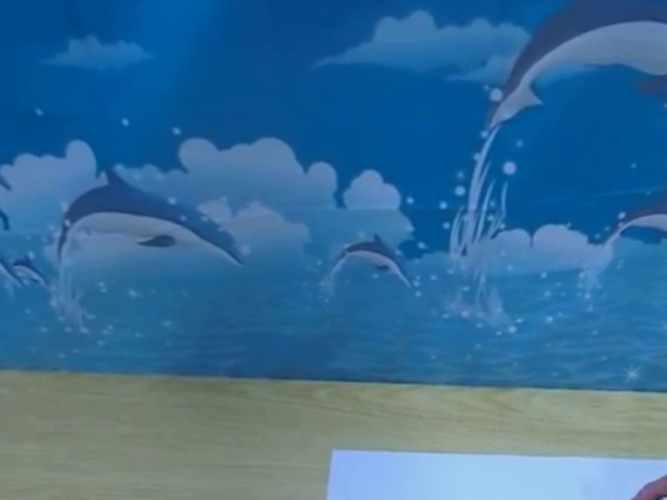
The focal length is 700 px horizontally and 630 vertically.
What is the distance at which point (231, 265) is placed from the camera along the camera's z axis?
0.60 m

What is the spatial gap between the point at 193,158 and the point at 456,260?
0.22 metres

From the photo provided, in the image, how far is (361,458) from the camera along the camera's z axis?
58.9 cm

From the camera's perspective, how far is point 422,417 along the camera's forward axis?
629 millimetres

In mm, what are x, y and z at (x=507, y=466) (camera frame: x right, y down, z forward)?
(148, 203, 574)

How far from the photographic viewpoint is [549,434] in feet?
1.97

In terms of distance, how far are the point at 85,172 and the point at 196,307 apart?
16.2 centimetres

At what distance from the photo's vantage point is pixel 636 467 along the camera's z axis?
1.840 feet

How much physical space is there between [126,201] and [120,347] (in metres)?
0.20

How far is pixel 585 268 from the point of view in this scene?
22.32 inches

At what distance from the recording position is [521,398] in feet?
2.11

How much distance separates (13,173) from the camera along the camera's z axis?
0.58m

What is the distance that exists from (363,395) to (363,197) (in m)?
0.22

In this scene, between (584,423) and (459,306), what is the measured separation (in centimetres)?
16.7

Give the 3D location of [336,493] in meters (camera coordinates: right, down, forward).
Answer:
(0.002, 0.223, 0.559)

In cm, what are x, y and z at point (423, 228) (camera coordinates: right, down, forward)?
(7.2, -1.8, 56.2)

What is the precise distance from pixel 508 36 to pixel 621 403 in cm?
38.0

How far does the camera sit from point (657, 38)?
1.520 ft
